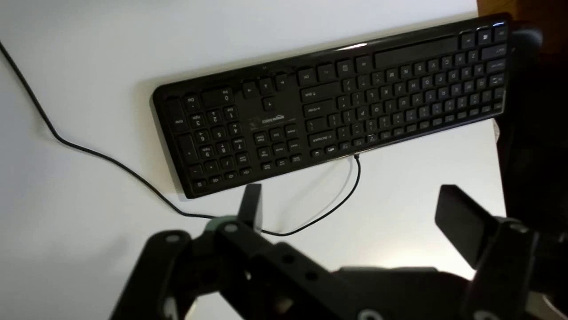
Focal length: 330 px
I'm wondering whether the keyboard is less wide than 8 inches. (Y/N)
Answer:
Y
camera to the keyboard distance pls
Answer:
14.9 inches
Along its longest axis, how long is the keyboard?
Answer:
17.3 inches
